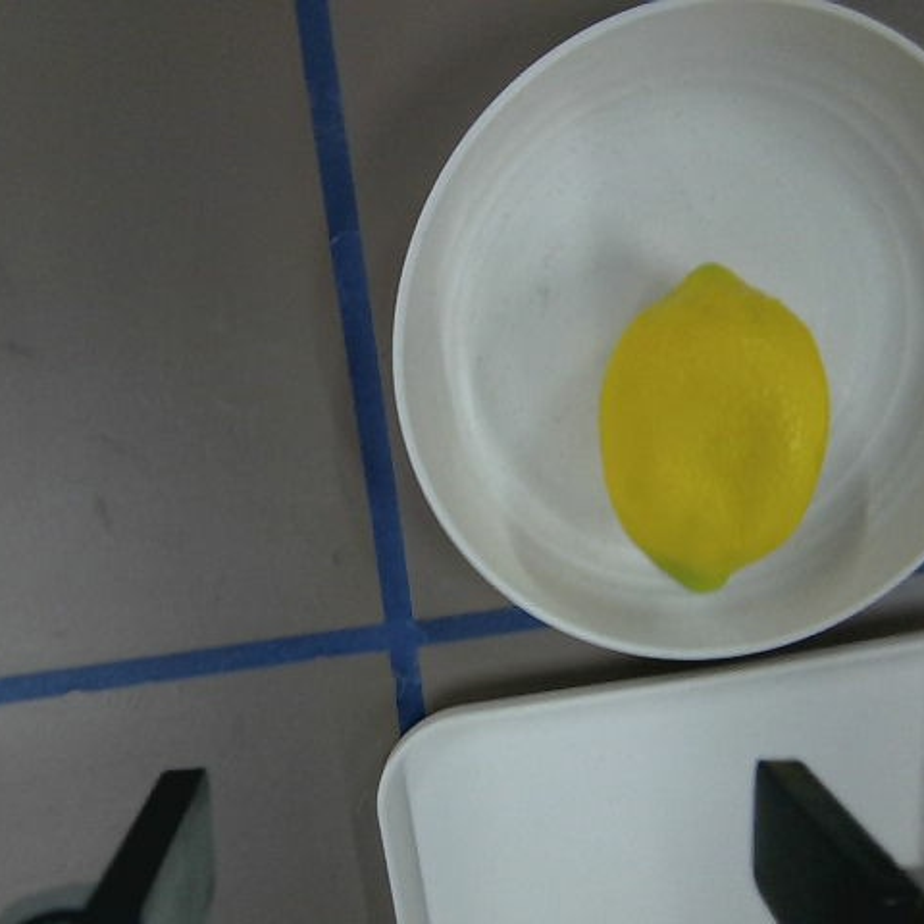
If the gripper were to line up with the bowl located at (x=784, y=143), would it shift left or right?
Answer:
right
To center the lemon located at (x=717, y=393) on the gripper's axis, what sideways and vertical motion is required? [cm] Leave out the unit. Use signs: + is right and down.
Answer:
6.8, -6.7
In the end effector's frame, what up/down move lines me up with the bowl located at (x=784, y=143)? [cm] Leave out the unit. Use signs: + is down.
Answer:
-14.2
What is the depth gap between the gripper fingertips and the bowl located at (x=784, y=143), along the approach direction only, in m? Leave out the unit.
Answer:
0.133
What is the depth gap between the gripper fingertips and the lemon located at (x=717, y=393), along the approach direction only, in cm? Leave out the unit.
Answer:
8.3
